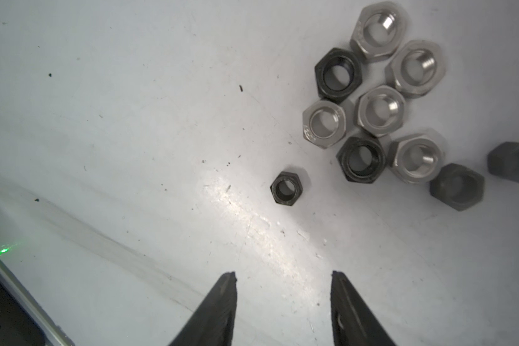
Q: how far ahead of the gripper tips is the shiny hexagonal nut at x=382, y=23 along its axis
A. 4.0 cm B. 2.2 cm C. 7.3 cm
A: C. 7.3 cm
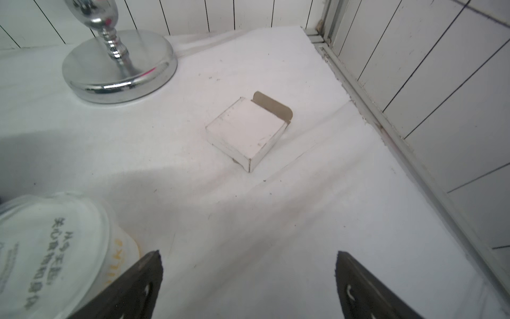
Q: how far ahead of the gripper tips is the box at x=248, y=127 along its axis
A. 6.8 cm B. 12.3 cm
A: B. 12.3 cm
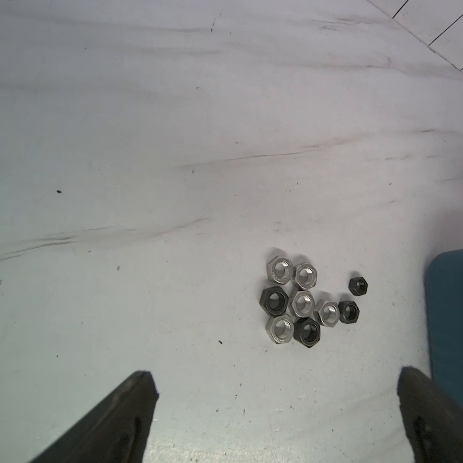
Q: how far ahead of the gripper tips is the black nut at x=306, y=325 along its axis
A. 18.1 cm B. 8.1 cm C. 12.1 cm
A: C. 12.1 cm
